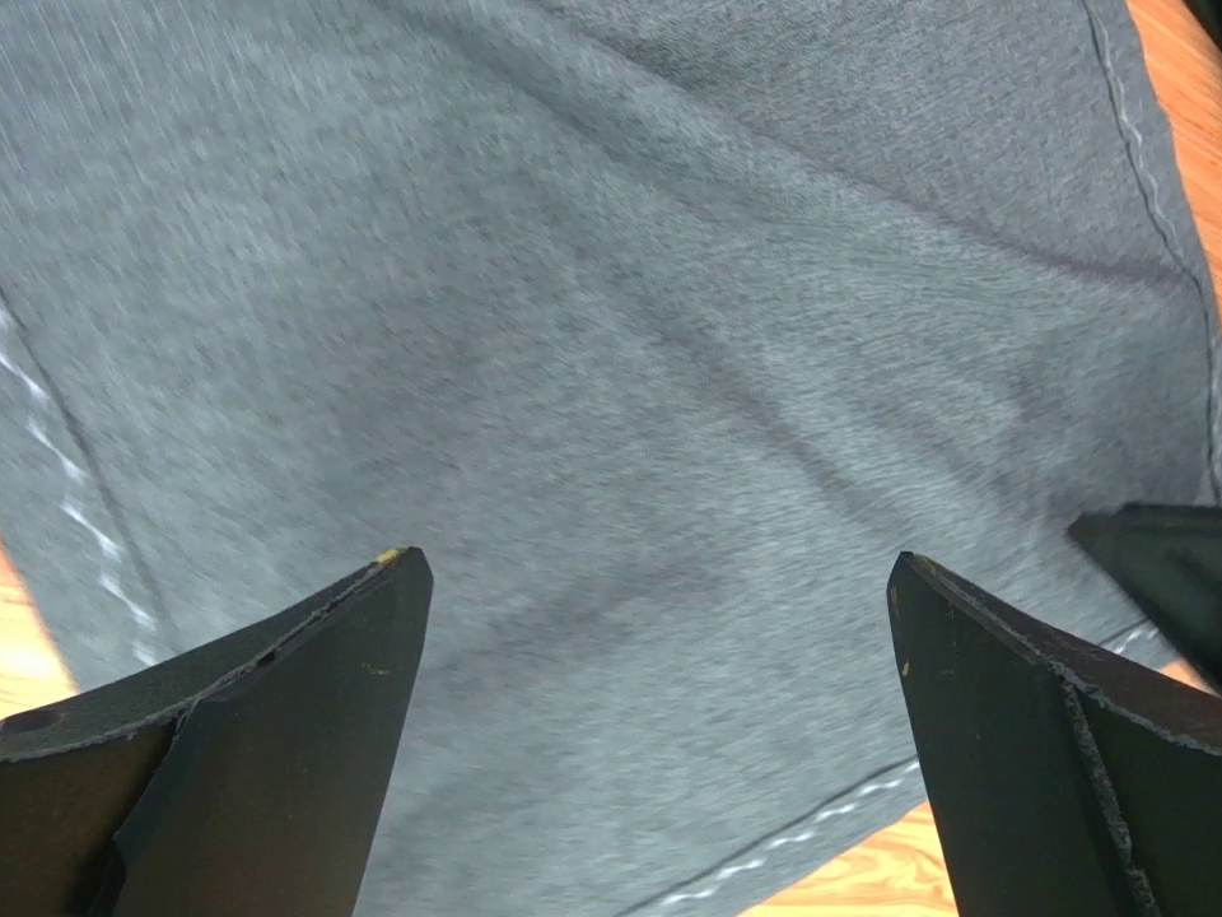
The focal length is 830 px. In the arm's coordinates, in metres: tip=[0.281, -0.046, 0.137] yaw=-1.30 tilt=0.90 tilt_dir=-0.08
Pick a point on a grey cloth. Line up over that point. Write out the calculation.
Grey cloth: at (665, 303)
Spot straight below the gripper: (505, 505)
Offset right in the image ~ 0.055 m
Offset up in the image ~ 0.068 m
Image right, in the arm's axes = (cos(yaw), sin(yaw)) = (cos(-1.30), sin(-1.30)) = (0.267, -0.964)
Image up, in the arm's axes = (-sin(yaw), cos(yaw)) = (0.964, 0.267)
Move = offset right * image right + offset up * image up = 0.055 * (0.267, -0.964) + 0.068 * (0.964, 0.267) = (0.080, -0.035) m
New position = tip + move = (0.281, -0.046) + (0.080, -0.035) = (0.361, -0.081) m
Distance to move = sqrt(0.080**2 + (-0.035)**2) = 0.087 m
Already lined up (within 0.02 m)? 0.087 >= 0.02, so no
